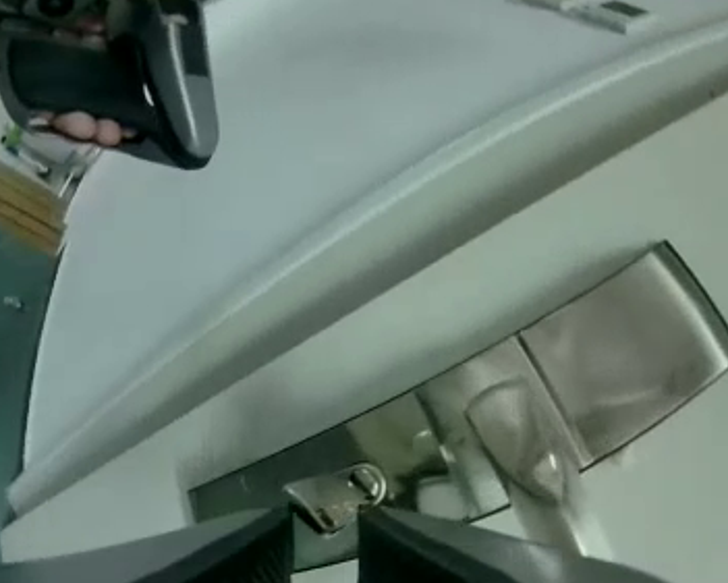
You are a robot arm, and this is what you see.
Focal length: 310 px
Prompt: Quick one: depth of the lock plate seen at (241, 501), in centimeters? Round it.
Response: About 18 cm.

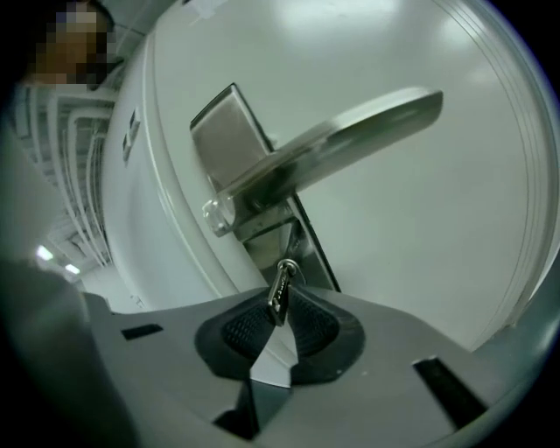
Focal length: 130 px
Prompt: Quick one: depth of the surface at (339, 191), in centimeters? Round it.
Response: About 15 cm.

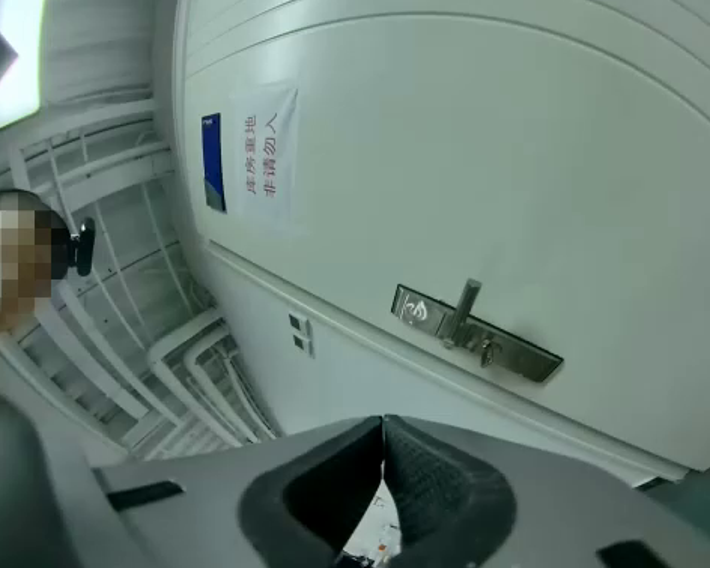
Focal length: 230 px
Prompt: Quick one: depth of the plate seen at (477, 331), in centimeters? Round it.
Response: About 42 cm.

